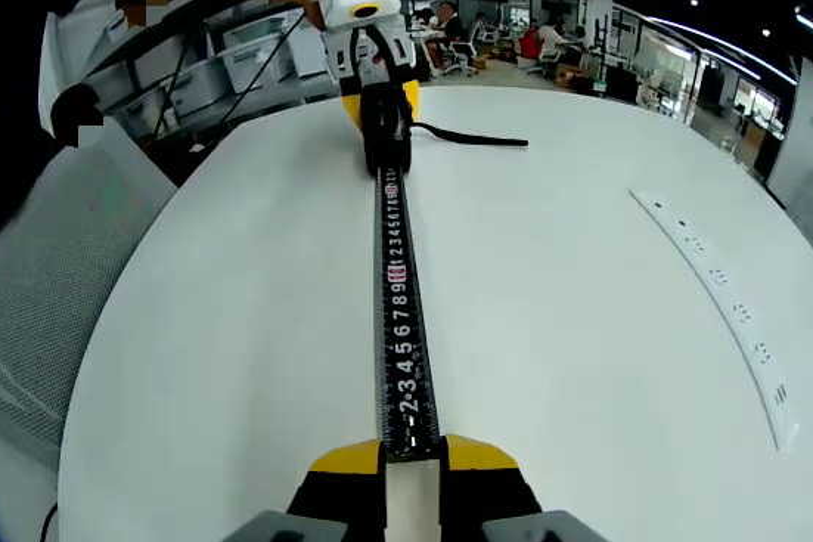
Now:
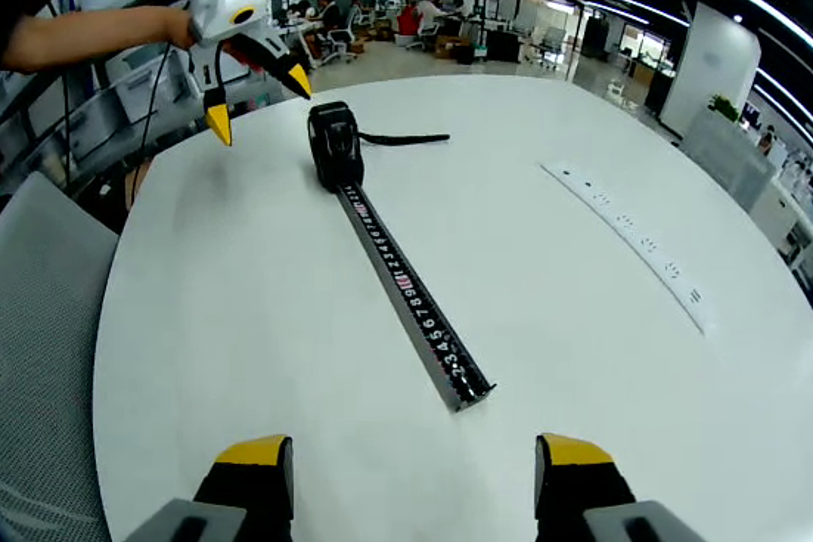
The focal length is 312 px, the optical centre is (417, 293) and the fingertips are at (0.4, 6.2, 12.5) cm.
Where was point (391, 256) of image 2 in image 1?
[399, 241]
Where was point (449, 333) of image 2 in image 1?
[421, 350]
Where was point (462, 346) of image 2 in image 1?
[429, 373]
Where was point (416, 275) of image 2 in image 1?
[415, 267]
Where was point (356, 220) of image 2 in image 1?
[379, 200]
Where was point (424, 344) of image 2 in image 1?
[383, 355]
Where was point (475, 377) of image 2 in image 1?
[428, 420]
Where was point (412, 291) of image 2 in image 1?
[401, 286]
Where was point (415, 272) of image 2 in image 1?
[415, 263]
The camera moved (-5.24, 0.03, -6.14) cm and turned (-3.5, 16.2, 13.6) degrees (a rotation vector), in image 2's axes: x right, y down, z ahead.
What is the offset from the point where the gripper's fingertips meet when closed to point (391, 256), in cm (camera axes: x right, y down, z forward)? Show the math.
In image 1: (399, 241)
Lens distortion: small
Without the rotation = (399, 241) rotated by (3.5, -16.2, -13.6) degrees = (291, 234)
Parallax in x = 291 - 391 = -100 px
Pixels from centre = 291 - 417 = -126 px
Depth = (focal length · move right - pixels from centre · move ahead) / parallax = (312 · (-5.24) - (-126) · (-6.14)) / (-100) = (-1634.88 - 773.64) / (-100) = -2408.52 / (-100) = 24.1 cm
Right of the camera = (x - centre x) · depth / focal length = (391 - 417) · 24.1 / 312 = -2.0 cm
Down from the camera = (y - centre y) · depth / focal length = (256 - 293) · 24.1 / 312 = -2.9 cm
From the fingertips = (right, down, depth) - fingertips = (-2.0, -2.9, 24.1) - (0.4, 6.2, 12.5) = (-2.4, -9.1, 11.6) cm
Between the fingers? no
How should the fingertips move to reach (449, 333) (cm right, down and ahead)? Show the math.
In image 1: (421, 350)
Lens distortion: small
Without the rotation = (421, 350) rotated by (3.5, -16.2, -13.6) degrees = (344, 340)
Parallax in x = 344 - 449 = -105 px
Pixels from centre = 344 - 417 = -73 px
Depth = (focal length · move right - pixels from centre · move ahead) / parallax = (312 · (-5.24) - (-73) · (-6.14)) / (-105) = (-1634.88 - 448.22) / (-105) = -2083.1 / (-105) = 19.8 cm
Right of the camera = (x - centre x) · depth / focal length = (449 - 417) · 19.8 / 312 = 2.0 cm
Down from the camera = (y - centre y) · depth / focal length = (333 - 293) · 19.8 / 312 = 2.5 cm
From the fingertips = (right, down, depth) - fingertips = (2.0, 2.5, 19.8) - (0.4, 6.2, 12.5) = (1.6, -3.7, 7.3) cm
Between the fingers? no
